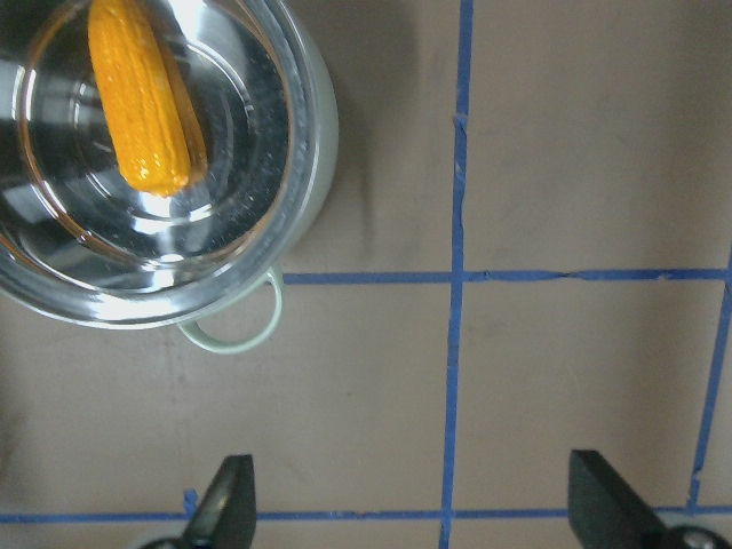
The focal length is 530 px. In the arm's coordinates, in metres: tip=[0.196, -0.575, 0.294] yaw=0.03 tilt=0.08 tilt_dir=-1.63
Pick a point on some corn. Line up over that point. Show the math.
Corn: pixel (156, 143)
Spot straight below the gripper: (385, 282)
Gap right in the image: about -0.149 m
Gap up in the image: about 0.113 m
Image right, in the arm's axes = (cos(yaw), sin(yaw)) = (cos(0.03), sin(0.03)) = (1.000, 0.030)
Image up, in the arm's axes = (-sin(yaw), cos(yaw)) = (-0.030, 1.000)
Move = gap right * image right + gap up * image up = -0.149 * (1.000, 0.030) + 0.113 * (-0.030, 1.000) = (-0.152, 0.109) m
Goal = tip + move = (0.196, -0.575) + (-0.152, 0.109) = (0.044, -0.466) m
Length of the move = sqrt((-0.152)^2 + 0.109^2) = 0.187 m
Lined up before the move (within 0.02 m)? 0.187 >= 0.02, so no
